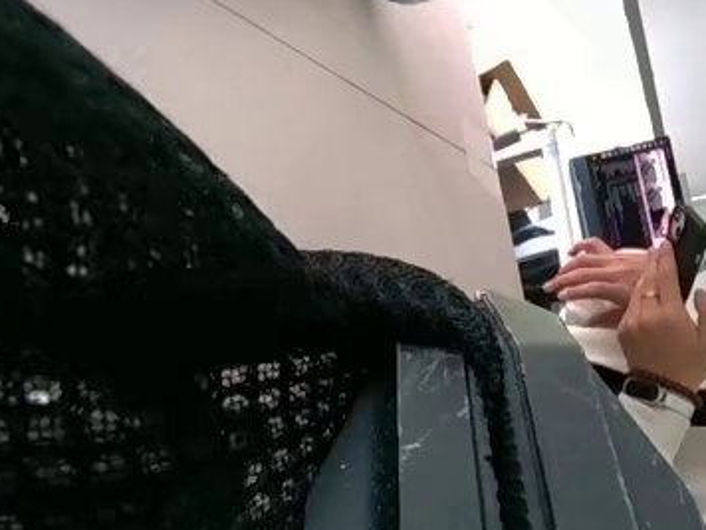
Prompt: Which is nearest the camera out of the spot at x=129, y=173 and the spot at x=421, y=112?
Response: the spot at x=129, y=173

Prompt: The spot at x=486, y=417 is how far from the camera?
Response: approx. 3 inches

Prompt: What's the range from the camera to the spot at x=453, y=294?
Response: approx. 3 inches

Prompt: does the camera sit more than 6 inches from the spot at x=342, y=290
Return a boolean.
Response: false

